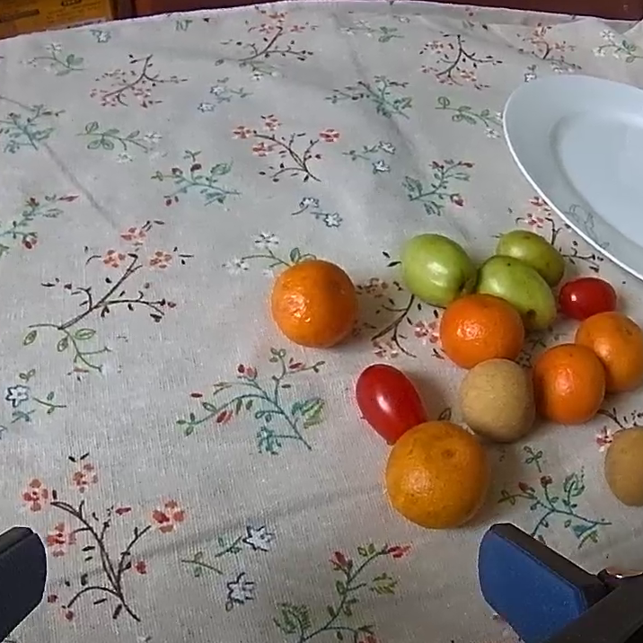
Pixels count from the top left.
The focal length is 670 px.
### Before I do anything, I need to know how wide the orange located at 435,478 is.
3.3 cm

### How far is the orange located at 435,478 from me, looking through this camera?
19.8 cm

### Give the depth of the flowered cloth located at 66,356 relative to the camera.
25.1 cm

